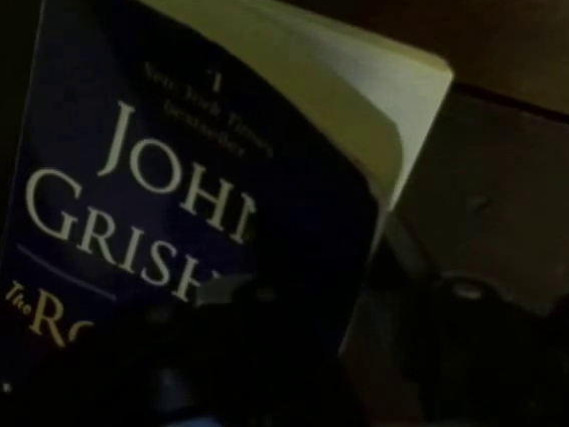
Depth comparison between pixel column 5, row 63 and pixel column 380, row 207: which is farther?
Pixel column 5, row 63.

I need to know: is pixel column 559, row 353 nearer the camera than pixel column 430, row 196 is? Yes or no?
Yes.

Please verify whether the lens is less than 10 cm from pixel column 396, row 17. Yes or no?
No.

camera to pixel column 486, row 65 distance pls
19.6 cm.

